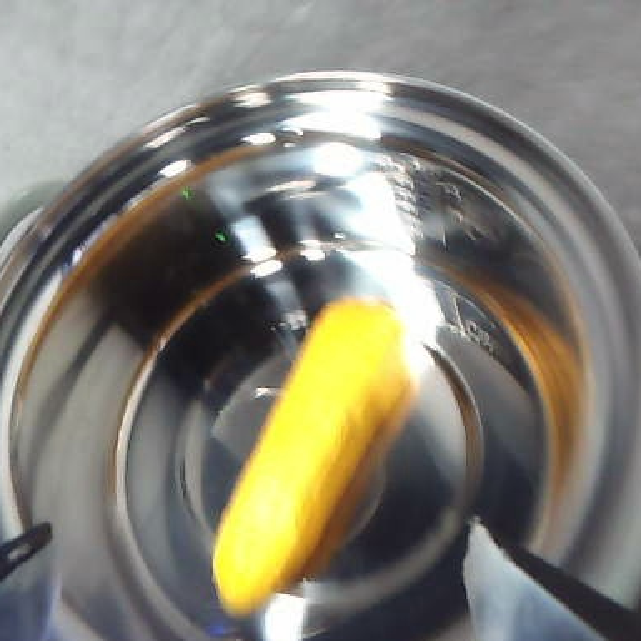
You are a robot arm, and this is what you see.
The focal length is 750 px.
Prompt: Which edge of the sage-green round steamer @ (109, 350), right or left as the camera sees it, should a person grab to hold it at the end nearest the gripper?
(a) right (b) left
Response: a

Prompt: Suppose the wrist-camera picture is spun 180 degrees. Of the sage-green round steamer @ (109, 350) or the stubby yellow corn @ (313, 450), which ends up closer to the image's bottom?
(a) the sage-green round steamer (b) the stubby yellow corn
Response: a

Prompt: Which side of the stubby yellow corn @ (313, 450) needs a block so the sage-green round steamer @ (109, 350) can't slide sideways into it, right or left, from the camera's view?
(a) right (b) left
Response: b

